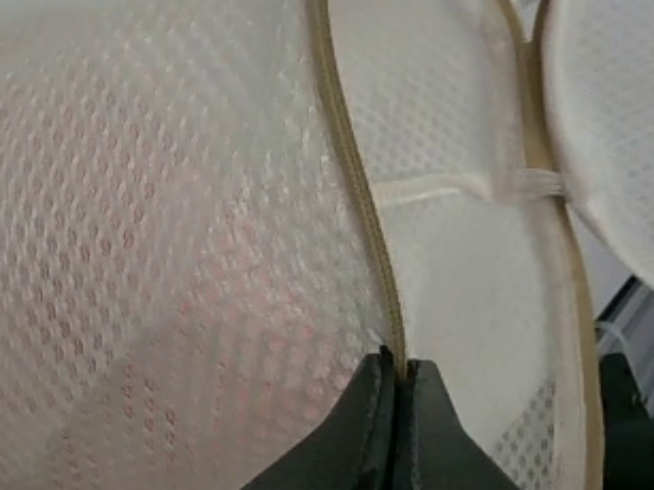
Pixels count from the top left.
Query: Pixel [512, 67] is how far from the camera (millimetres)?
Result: about 243 mm
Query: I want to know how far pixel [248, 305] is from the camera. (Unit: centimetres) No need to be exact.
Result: about 15 cm
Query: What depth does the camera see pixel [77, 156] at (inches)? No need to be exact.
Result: about 7 in
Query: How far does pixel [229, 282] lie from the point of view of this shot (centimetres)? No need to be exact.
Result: about 15 cm
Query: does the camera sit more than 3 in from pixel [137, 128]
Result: yes
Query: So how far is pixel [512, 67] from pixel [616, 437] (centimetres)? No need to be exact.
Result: about 27 cm
